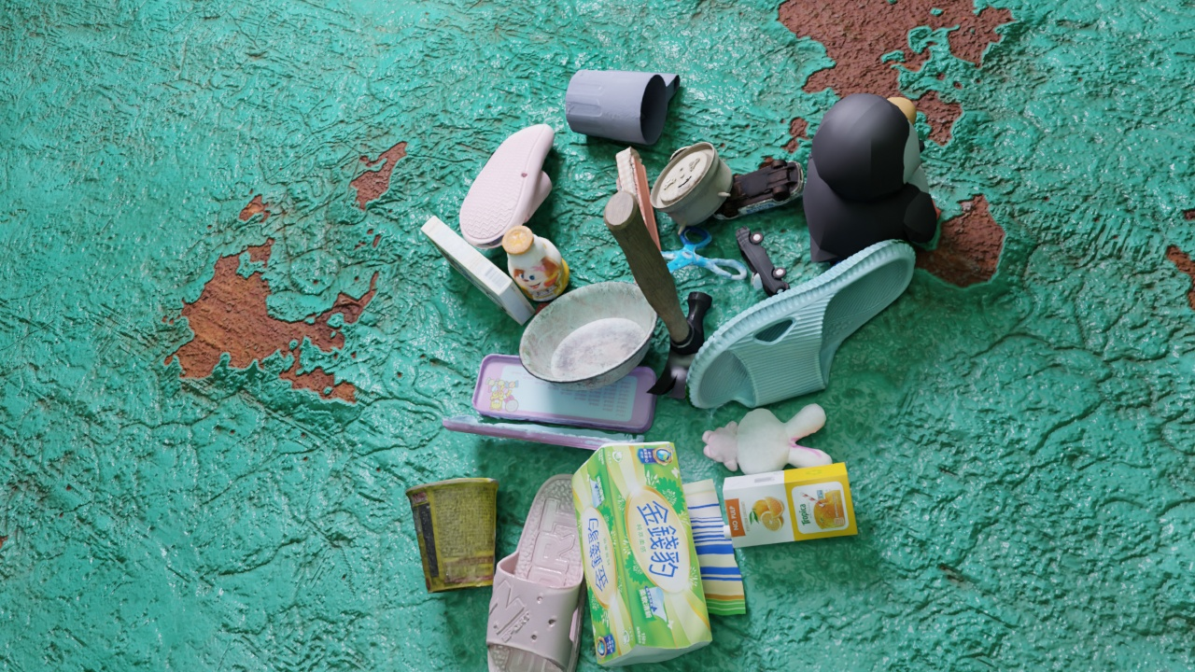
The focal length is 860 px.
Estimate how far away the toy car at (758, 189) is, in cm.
98.0
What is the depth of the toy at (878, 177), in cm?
86.5
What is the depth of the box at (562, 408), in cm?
93.1
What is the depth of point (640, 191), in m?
0.963
